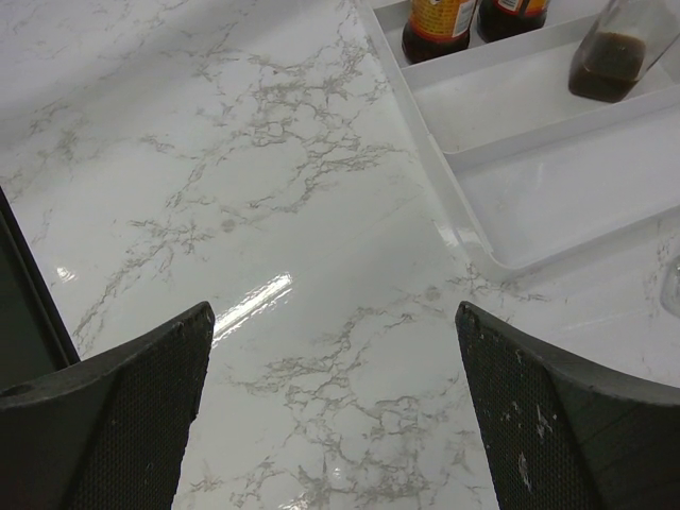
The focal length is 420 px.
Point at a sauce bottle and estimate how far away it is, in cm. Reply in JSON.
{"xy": [438, 27], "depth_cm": 36.4}
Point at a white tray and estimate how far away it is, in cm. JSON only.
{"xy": [542, 170], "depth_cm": 38.2}
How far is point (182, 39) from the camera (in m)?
0.458
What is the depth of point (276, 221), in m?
0.384
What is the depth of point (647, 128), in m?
0.390
